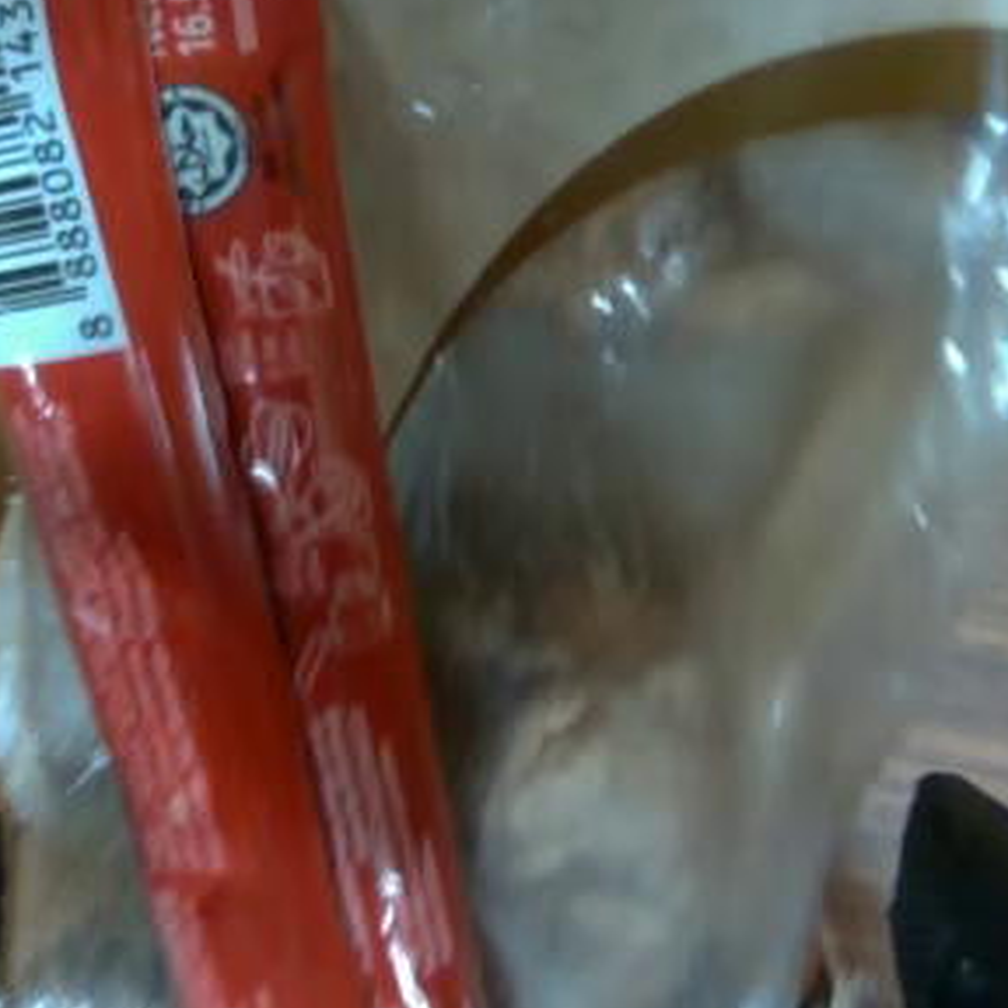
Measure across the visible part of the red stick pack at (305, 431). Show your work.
True size ≈ 1.0 cm
Edge pixels: (241, 442), (375, 420)
Size in pixels = √((375 - 241)² + (442 - 420)²) = 136 px
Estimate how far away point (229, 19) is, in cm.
7.4
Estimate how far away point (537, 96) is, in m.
0.100
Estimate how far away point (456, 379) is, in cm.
10.9
